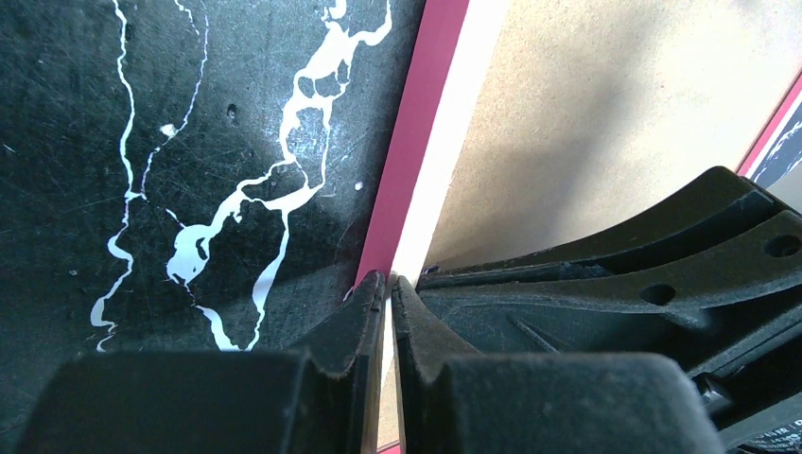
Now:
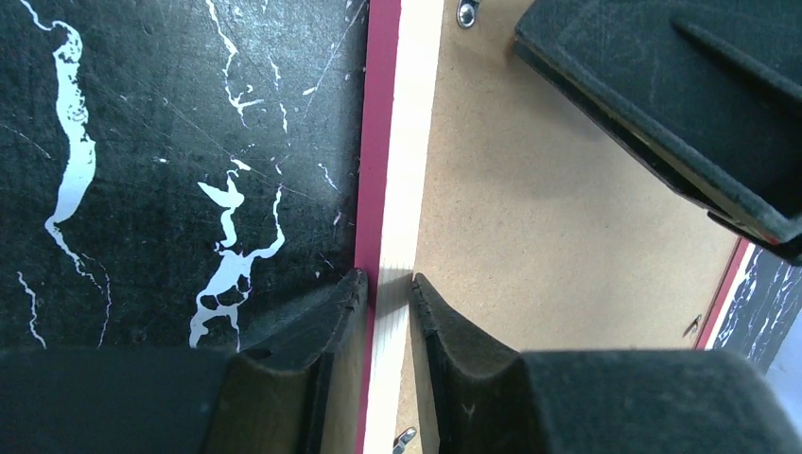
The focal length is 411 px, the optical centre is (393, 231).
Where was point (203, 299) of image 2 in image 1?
[301, 81]
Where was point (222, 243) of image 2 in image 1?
[331, 11]
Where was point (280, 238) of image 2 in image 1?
[387, 23]
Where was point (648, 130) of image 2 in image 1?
moved
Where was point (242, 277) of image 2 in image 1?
[343, 63]
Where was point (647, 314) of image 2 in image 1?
hidden
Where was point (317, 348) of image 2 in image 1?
on the gripper
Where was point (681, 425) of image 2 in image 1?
on the gripper
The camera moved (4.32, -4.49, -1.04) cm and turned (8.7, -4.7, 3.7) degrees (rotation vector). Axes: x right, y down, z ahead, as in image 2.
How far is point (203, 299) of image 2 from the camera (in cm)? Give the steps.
Match in image 1: (301, 81)
Lens distortion: small
With the camera's turn undone = (301, 81) rotated by (-8.7, 4.7, -3.7) degrees = (332, 155)
Parallax in y = 155 - 299 = -144 px
Pixels from centre = 155 - 231 = -76 px
Depth = (focal length · move down - pixels from centre · move ahead) / parallax = (411 · (-4.49) - (-76) · (-1.04)) / (-144) = (-1845.39 - 79.04) / (-144) = -1924.43 / (-144) = 13.4 cm
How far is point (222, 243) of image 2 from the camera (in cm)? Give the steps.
Match in image 1: (331, 11)
Lens distortion: small
With the camera's turn undone = (331, 11) rotated by (-8.7, 4.7, -3.7) degrees = (357, 90)
Parallax in y = 90 - 243 = -153 px
Pixels from centre = 90 - 231 = -141 px
Depth = (focal length · move down - pixels from centre · move ahead) / parallax = (411 · (-4.49) - (-141) · (-1.04)) / (-153) = (-1845.39 - 146.64) / (-153) = -1992.03 / (-153) = 13.0 cm
